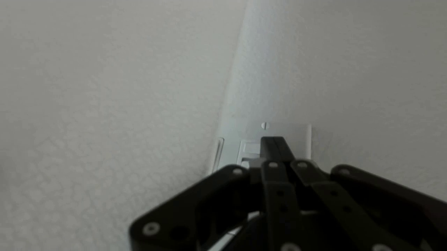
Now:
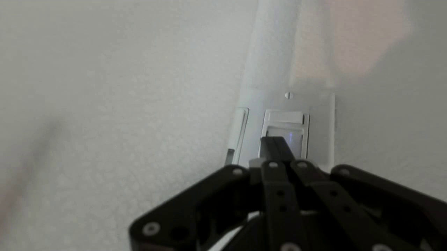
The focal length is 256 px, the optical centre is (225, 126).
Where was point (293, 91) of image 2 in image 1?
[270, 121]
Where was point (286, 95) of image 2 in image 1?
[262, 125]
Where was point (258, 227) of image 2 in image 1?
on the gripper
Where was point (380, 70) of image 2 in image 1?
[355, 102]
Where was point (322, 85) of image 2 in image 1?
[299, 116]
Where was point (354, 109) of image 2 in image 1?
[330, 140]
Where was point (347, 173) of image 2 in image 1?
on the gripper
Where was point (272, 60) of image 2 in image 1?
[249, 89]
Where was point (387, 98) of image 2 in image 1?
[362, 130]
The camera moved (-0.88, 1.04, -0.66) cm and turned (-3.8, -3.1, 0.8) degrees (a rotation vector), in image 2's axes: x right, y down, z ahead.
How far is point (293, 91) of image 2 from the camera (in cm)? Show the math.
In image 1: (270, 121)
Lens distortion: small
Corrected for the turn = (270, 121) rotated by (3.8, 3.1, -0.8) degrees = (284, 103)
Shift in y = 103 − 91 = 12 px
Pixels from centre = 103 − 126 = -23 px
Depth = (focal length × move down − pixels from centre × move ahead) ÷ shift = (256 × 1.04 − (-23) × (-0.66)) ÷ 12 = (266.24 − 15.18) ÷ 12 = 251.06 ÷ 12 = 20.9 cm
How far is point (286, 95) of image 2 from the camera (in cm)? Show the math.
In image 1: (262, 125)
Lens distortion: small
Corrected for the turn = (262, 125) rotated by (3.8, 3.1, -0.8) degrees = (276, 107)
Shift in y = 107 − 95 = 12 px
Pixels from centre = 107 − 126 = -19 px
Depth = (focal length × move down − pixels from centre × move ahead) ÷ shift = (256 × 1.04 − (-19) × (-0.66)) ÷ 12 = (266.24 − 12.54) ÷ 12 = 253.7 ÷ 12 = 21.1 cm
